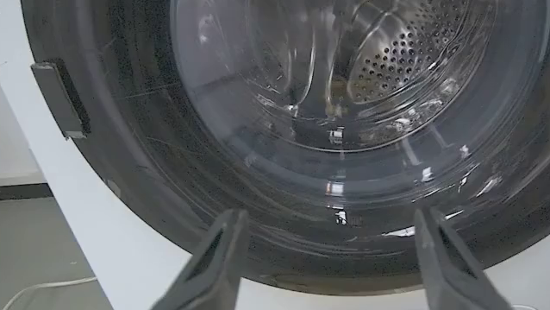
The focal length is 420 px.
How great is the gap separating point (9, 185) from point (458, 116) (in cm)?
114.1

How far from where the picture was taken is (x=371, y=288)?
421 mm

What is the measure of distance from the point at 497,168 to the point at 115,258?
0.410m

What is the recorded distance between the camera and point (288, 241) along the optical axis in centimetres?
41.0

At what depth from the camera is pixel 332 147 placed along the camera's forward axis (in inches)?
16.93

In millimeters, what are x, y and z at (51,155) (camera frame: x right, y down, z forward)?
(-203, 3, 419)

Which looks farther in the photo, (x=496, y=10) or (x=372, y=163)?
(x=372, y=163)

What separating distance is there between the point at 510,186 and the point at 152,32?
333mm

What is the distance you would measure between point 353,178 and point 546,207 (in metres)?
0.188

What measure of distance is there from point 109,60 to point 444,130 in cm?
30.5

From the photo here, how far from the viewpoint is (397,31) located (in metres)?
0.376

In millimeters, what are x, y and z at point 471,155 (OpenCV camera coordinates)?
(191, -1, 390)

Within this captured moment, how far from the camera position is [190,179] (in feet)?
1.287

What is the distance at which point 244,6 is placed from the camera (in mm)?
367

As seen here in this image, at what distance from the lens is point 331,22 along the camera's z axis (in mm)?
377

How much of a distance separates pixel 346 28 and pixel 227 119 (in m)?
0.138

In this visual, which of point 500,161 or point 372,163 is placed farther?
point 372,163

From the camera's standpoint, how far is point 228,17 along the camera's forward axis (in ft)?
1.210

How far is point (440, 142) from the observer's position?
411mm

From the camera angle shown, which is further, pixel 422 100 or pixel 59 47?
pixel 422 100

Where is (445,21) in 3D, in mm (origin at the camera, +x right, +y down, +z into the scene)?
(150, -119, 366)
